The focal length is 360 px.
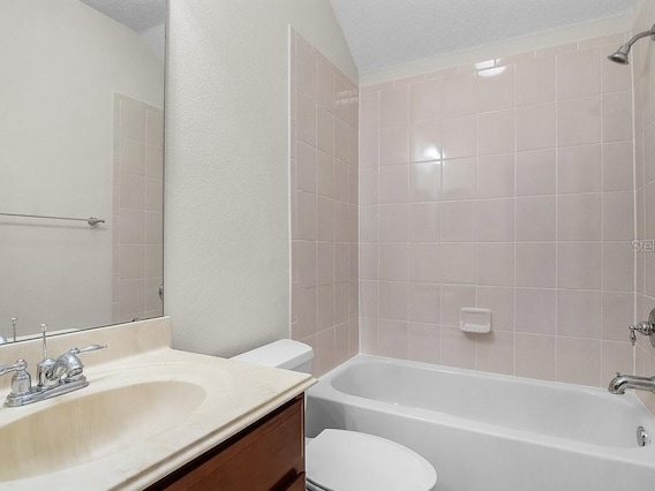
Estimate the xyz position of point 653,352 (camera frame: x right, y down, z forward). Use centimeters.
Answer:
(137, 45, 148)

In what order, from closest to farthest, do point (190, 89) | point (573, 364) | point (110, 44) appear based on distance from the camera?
point (110, 44)
point (190, 89)
point (573, 364)

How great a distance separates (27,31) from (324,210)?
4.44 feet

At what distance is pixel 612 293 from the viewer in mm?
1775

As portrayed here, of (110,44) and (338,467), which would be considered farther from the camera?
(338,467)

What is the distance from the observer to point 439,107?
2.15 m

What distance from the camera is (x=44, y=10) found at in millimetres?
889

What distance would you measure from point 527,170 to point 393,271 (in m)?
0.95

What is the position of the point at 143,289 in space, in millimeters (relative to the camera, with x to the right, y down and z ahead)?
(-564, 136, 1098)

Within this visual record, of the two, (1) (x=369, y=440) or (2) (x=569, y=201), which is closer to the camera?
(1) (x=369, y=440)

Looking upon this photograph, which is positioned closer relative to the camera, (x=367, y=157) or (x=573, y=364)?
(x=573, y=364)

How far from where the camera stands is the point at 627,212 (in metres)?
1.75

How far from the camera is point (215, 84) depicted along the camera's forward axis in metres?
1.30

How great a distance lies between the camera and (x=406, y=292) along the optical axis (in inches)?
88.4

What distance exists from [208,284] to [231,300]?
0.13 m

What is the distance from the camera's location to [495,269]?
2011mm

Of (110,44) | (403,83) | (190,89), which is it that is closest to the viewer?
(110,44)

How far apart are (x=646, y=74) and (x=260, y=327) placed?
6.62 ft

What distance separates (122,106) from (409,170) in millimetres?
1625

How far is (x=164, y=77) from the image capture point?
115 centimetres

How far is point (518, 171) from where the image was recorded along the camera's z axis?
1.95 meters

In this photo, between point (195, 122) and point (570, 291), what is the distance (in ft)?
6.41

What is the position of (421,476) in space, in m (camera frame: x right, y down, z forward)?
(0.30, 0.73, 1.13)
